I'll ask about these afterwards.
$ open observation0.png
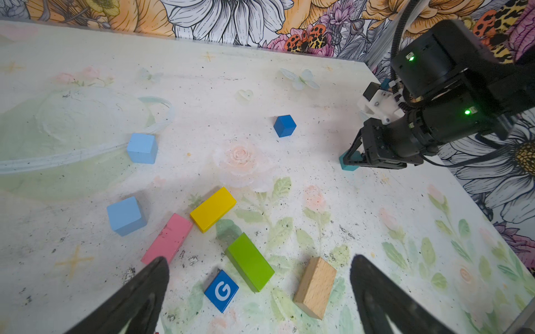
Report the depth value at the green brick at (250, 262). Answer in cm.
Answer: 23.4
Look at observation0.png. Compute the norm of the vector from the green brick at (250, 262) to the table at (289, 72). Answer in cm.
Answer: 46.2
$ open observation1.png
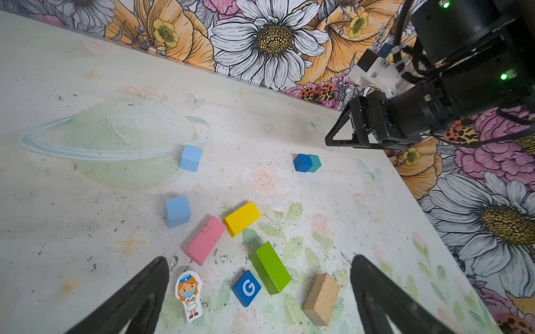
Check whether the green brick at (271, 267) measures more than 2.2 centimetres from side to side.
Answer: Yes
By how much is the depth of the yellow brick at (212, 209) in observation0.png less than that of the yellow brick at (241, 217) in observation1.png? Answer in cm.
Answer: 4.9
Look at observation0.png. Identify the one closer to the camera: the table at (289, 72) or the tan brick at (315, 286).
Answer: tan brick
